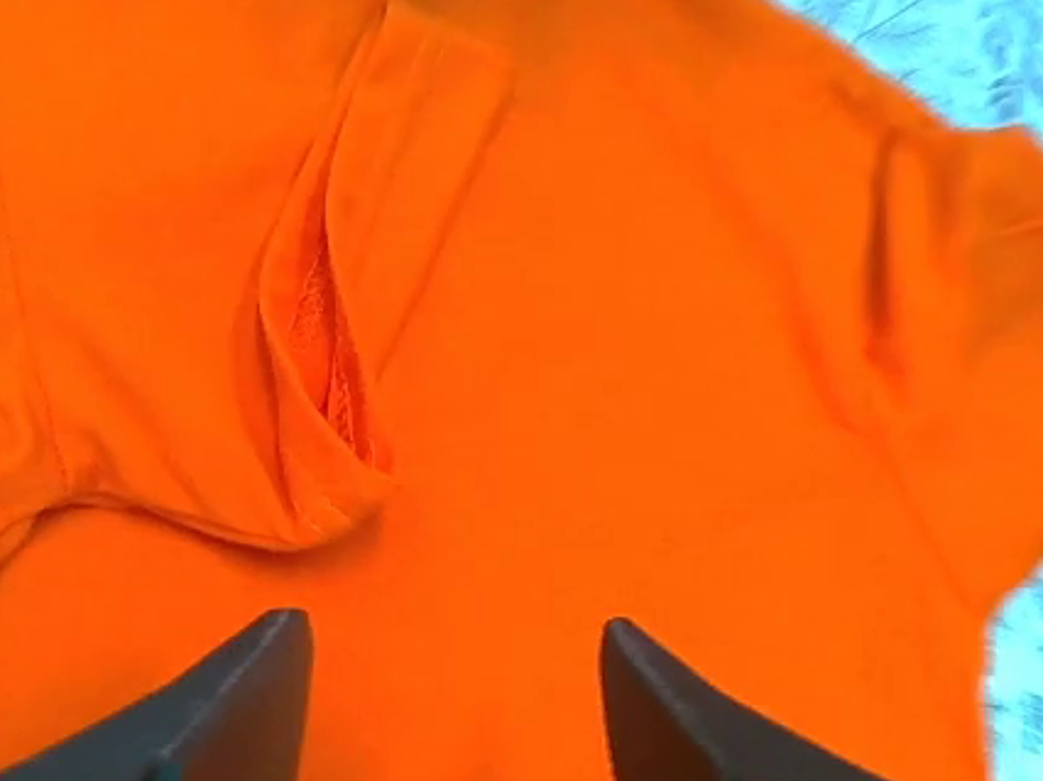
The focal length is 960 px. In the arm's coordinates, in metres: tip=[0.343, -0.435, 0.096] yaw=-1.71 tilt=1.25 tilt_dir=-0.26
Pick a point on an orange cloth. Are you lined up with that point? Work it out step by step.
Orange cloth: pixel (466, 290)
Where the gripper would land if lowered straight down: (345, 704)
Gap right in the image ≈ 0.027 m
Gap up in the image ≈ 0.110 m
Image right, in the arm's axes = (cos(yaw), sin(yaw)) = (cos(-1.71), sin(-1.71)) = (-0.139, -0.990)
Image up, in the arm's axes = (-sin(yaw), cos(yaw)) = (0.990, -0.139)
Move = gap right * image right + gap up * image up = 0.027 * (-0.139, -0.990) + 0.110 * (0.990, -0.139) = (0.105, -0.042) m
New position = tip + move = (0.343, -0.435) + (0.105, -0.042) = (0.448, -0.477) m
Distance to move = sqrt(0.105^2 + (-0.042)^2) = 0.113 m
Lined up (within 0.02 m)? 0.113 >= 0.02, so no
